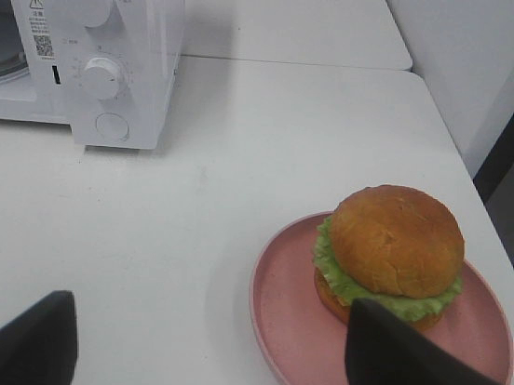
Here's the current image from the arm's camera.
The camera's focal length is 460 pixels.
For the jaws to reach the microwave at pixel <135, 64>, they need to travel 6.9 centimeters to the left, 4.0 centimeters up and 35.9 centimeters forward.
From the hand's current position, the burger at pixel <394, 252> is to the right.
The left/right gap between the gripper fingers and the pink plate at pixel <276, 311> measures 5.4 centimeters to the right.
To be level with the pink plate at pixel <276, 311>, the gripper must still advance 22.8 centimeters.
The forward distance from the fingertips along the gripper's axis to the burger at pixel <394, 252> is 19.4 centimeters.
